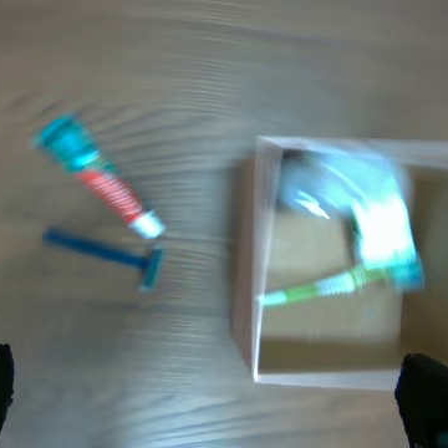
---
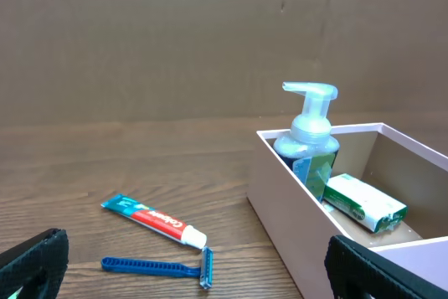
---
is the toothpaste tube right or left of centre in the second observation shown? left
